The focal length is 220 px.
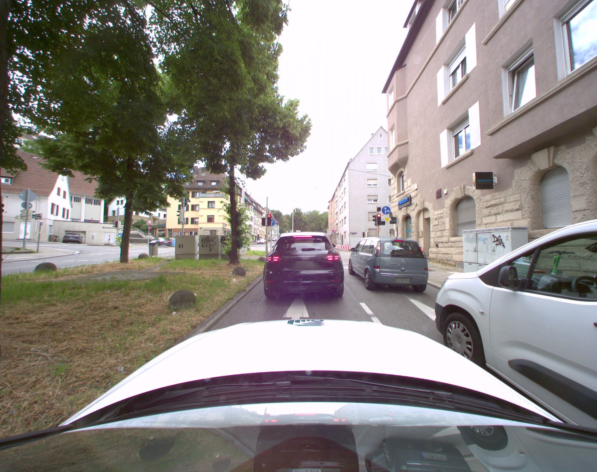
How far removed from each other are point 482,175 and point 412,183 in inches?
255

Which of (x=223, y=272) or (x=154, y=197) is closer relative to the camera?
(x=223, y=272)

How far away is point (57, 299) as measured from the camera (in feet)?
13.4

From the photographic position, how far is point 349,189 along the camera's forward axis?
3719 cm

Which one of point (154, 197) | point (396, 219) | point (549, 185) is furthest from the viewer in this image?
point (396, 219)

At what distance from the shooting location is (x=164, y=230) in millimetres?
50422

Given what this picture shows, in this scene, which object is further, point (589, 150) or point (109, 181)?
point (109, 181)

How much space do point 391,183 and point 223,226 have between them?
124 feet

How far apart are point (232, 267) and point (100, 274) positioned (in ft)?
14.3

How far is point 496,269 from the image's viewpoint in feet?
6.80

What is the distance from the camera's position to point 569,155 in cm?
573

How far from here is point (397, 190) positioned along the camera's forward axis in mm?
16872

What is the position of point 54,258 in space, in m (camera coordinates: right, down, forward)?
(-15.05, 1.44, 13.53)

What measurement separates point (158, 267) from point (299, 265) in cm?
783

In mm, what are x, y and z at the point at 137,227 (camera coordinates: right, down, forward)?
(-41546, -1800, 56054)

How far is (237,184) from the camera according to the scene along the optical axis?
1000 cm

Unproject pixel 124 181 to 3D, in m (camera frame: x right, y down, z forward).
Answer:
(-7.43, -2.17, 9.32)

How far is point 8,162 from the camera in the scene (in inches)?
97.5

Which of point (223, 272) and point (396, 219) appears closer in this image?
point (223, 272)

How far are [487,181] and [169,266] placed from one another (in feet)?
42.1

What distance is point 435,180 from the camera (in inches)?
468

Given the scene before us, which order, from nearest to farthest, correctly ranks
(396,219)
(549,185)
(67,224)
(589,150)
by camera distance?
(589,150) → (549,185) → (396,219) → (67,224)

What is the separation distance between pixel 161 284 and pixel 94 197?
6027mm
